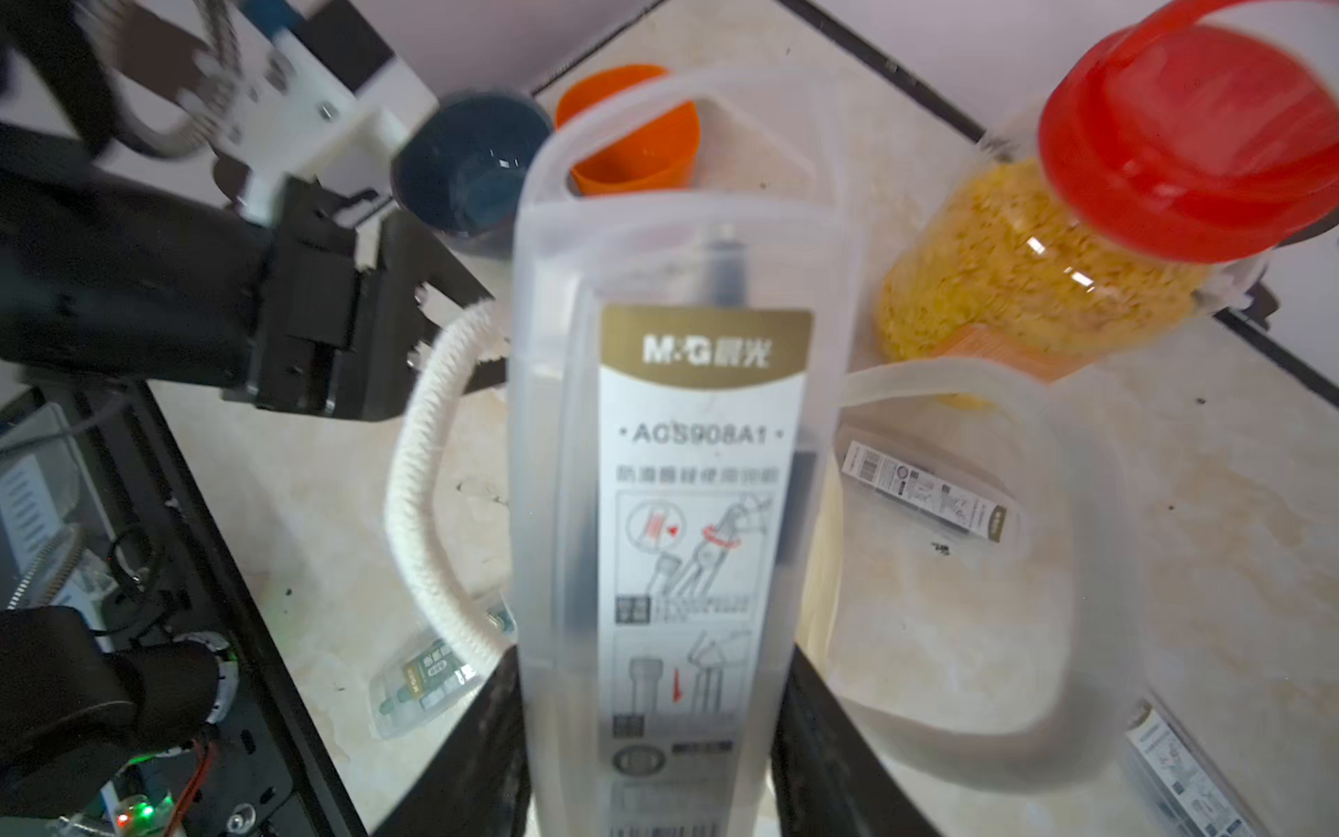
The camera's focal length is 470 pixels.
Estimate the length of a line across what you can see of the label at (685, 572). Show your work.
Actual size ≈ 2.4 cm
Edge pixels: (599, 569), (770, 576)
Size in pixels = √((770 − 599)² + (576 − 569)²) = 171 px
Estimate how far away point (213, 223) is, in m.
0.151
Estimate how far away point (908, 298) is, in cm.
32.5
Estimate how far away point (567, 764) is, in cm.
7.5
